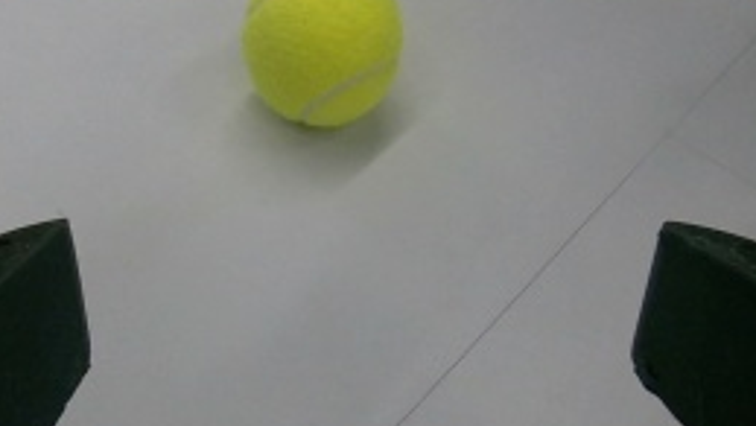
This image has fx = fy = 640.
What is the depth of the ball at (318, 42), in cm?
25.0
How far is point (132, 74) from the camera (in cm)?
29.6
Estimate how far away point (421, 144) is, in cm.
28.0
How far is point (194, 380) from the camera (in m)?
0.22
